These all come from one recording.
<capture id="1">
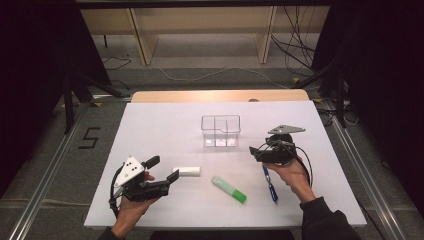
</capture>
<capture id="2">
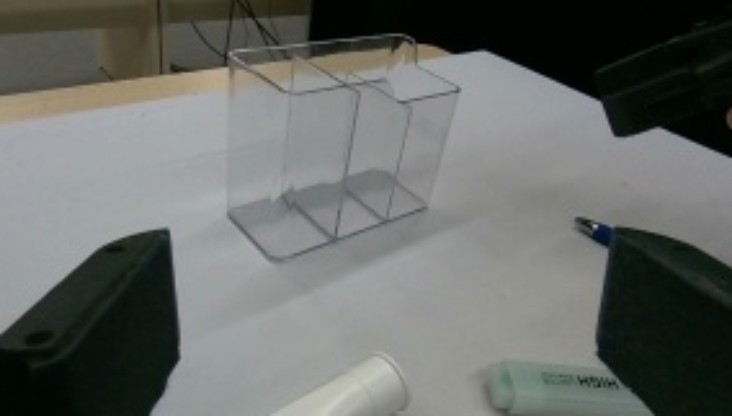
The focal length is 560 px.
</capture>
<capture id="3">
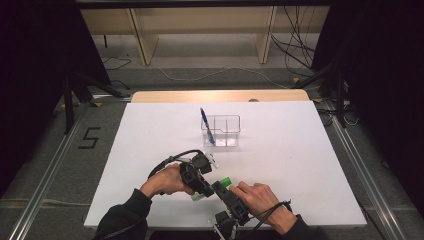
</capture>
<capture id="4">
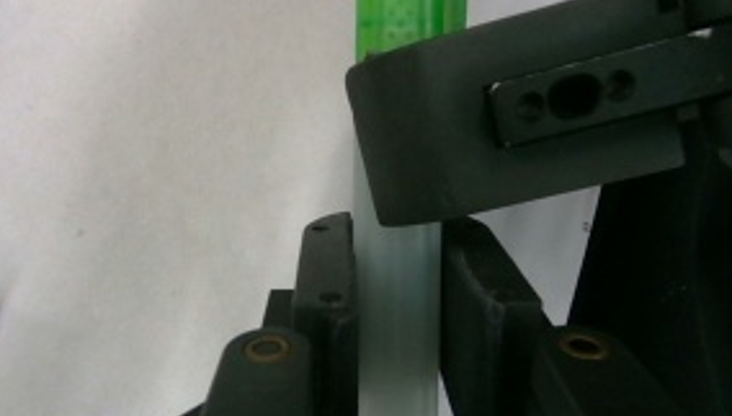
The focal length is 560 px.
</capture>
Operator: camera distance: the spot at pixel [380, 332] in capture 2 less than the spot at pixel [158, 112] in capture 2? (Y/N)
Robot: Y
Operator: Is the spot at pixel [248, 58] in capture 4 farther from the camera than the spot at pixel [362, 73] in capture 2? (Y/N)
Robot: N
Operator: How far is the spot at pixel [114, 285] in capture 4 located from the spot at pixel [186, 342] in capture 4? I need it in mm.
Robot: 23 mm
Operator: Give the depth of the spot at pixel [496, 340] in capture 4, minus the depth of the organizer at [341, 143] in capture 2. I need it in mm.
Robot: -220 mm
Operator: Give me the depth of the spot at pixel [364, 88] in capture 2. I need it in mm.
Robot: 283 mm
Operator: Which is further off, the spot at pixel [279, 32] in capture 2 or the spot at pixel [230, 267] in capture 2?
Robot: The spot at pixel [279, 32] in capture 2
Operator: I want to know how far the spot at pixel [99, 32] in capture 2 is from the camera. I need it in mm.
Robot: 1962 mm
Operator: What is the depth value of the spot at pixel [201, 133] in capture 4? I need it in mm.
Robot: 150 mm
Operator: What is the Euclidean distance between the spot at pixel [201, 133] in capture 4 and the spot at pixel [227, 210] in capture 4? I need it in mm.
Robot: 22 mm
